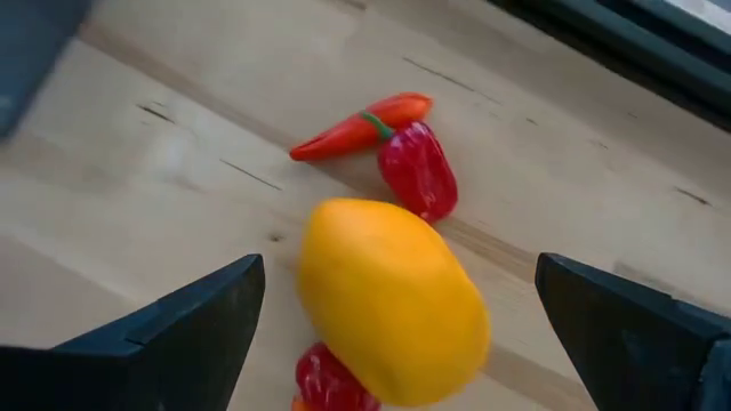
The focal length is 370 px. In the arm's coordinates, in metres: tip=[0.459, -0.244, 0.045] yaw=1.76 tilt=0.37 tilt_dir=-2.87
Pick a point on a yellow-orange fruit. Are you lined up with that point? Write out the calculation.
Yellow-orange fruit: at (393, 303)
Spot straight below the gripper: (408, 270)
Gap right in the image ≈ -0.004 m
Gap up in the image ≈ -0.008 m
Image right, in the arm's axes = (cos(yaw), sin(yaw)) = (cos(1.76), sin(1.76)) = (-0.188, 0.982)
Image up, in the arm's axes = (-sin(yaw), cos(yaw)) = (-0.982, -0.188)
Move = gap right · image right + gap up · image up = -0.004 · (-0.188, 0.982) + (-0.008) · (-0.982, -0.188) = (0.009, -0.002) m
New position = tip + move = (0.459, -0.244) + (0.009, -0.002) = (0.468, -0.246) m
Length of the move = √(0.009² + (-0.002)²) = 0.009 m
Lined up (within 0.02 m)? 0.009 < 0.02, so yes
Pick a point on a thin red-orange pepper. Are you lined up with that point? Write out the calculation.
Thin red-orange pepper: at (360, 129)
Spot straight below the gripper: (408, 270)
Gap right in the image ≈ -0.016 m
Gap up in the image ≈ 0.048 m
Image right, in the arm's axes = (cos(yaw), sin(yaw)) = (cos(1.76), sin(1.76)) = (-0.188, 0.982)
Image up, in the arm's axes = (-sin(yaw), cos(yaw)) = (-0.982, -0.188)
Move = gap right · image right + gap up · image up = -0.016 · (-0.188, 0.982) + 0.048 · (-0.982, -0.188) = (-0.044, -0.025) m
New position = tip + move = (0.459, -0.244) + (-0.044, -0.025) = (0.415, -0.269) m
Length of the move = √((-0.044)² + (-0.025)²) = 0.051 m
Lined up (within 0.02 m)? 0.051 ≥ 0.02, so no
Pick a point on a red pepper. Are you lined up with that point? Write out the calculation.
Red pepper: at (417, 169)
Spot straight below the gripper: (408, 270)
Gap right in the image ≈ 0.005 m
Gap up in the image ≈ 0.033 m
Image right, in the arm's axes = (cos(yaw), sin(yaw)) = (cos(1.76), sin(1.76)) = (-0.188, 0.982)
Image up, in the arm's axes = (-sin(yaw), cos(yaw)) = (-0.982, -0.188)
Move = gap right · image right + gap up · image up = 0.005 · (-0.188, 0.982) + 0.033 · (-0.982, -0.188) = (-0.033, -0.001) m
New position = tip + move = (0.459, -0.244) + (-0.033, -0.001) = (0.426, -0.245) m
Length of the move = √((-0.033)² + (-0.001)²) = 0.033 m
Lined up (within 0.02 m)? 0.033 ≥ 0.02, so no
